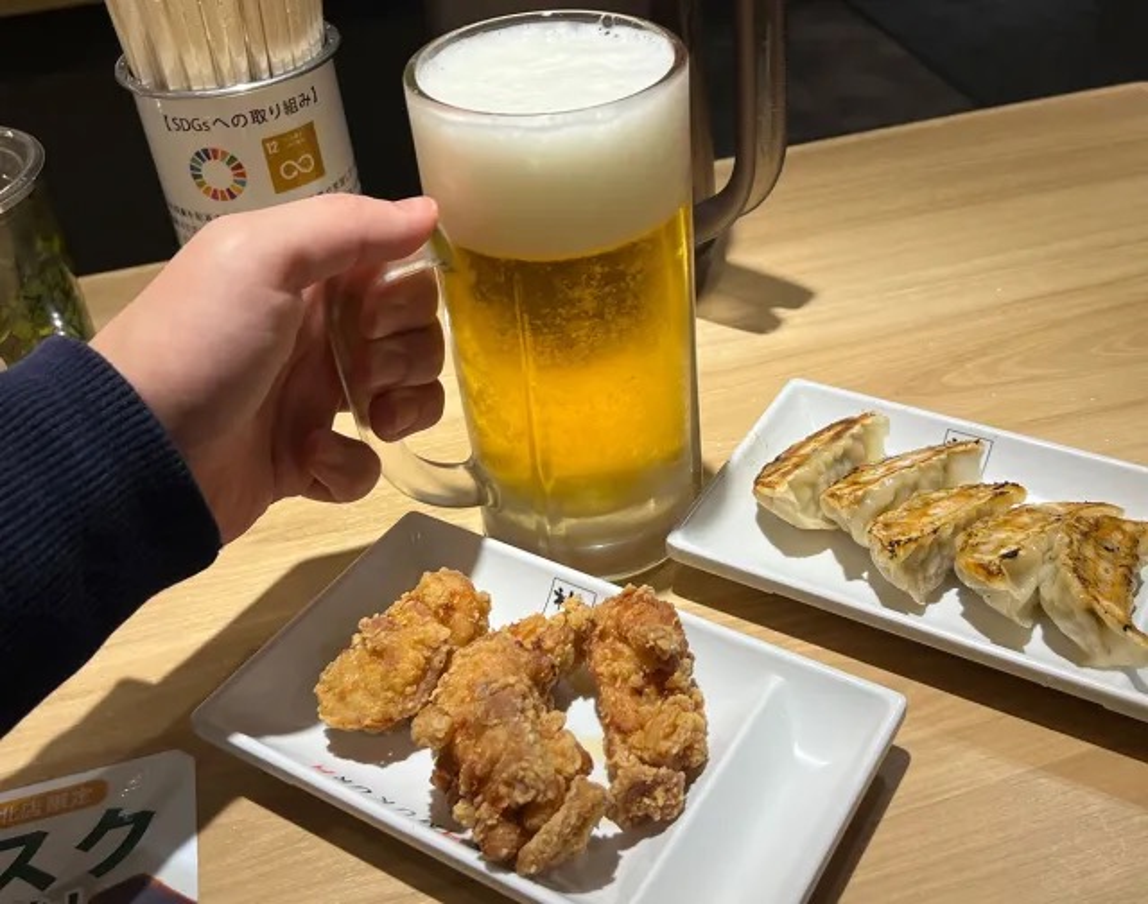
3D distance between the chopstick holder at (x=246, y=139) and the fried chicken piece at (x=515, y=743): 12 in
closer to viewer the chopstick holder vs the fried chicken piece at (x=515, y=743): the fried chicken piece
spatial distance the glass beer mug at (x=564, y=280) to the gyoza dumpling at (x=1016, y=555): 6 in
camera-to-gyoza dumpling at (x=1016, y=555) distance: 21 in
deeper object, the glass beer mug at (x=564, y=280) vs the spot at (x=904, y=237): the spot at (x=904, y=237)
camera range to the spot at (x=4, y=660): 20 in
